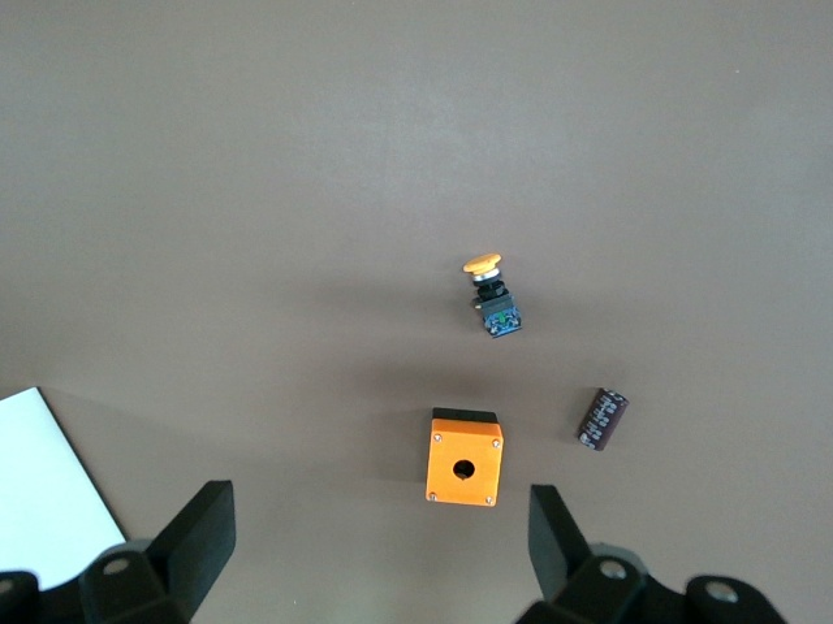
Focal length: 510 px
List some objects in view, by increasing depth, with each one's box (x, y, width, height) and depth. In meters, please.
yellow push button switch: [426, 408, 78, 99]; 0.503 m
black cylindrical capacitor: [578, 387, 51, 64]; 0.528 m
white board: [0, 389, 125, 200]; 0.549 m

